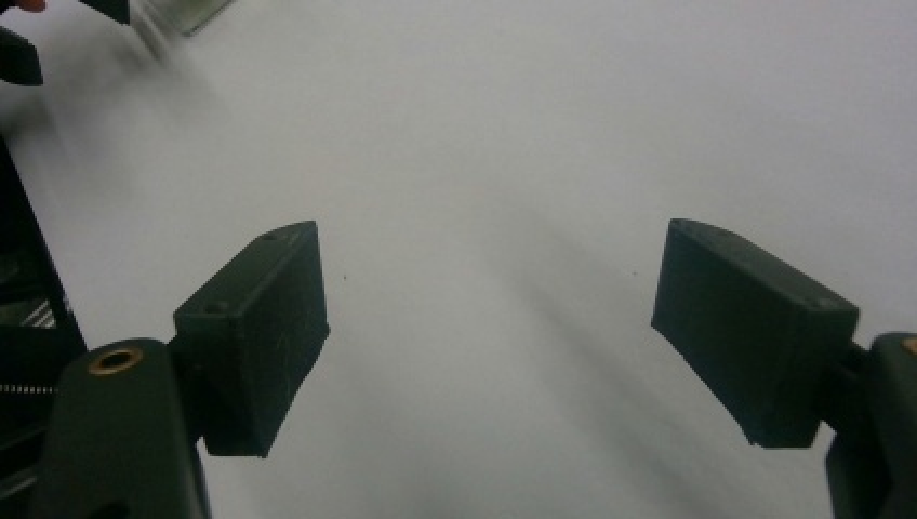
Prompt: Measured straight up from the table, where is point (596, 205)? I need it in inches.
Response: 0.0 inches

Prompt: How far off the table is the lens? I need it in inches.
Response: 6.2 inches

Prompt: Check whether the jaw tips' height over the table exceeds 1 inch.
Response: yes

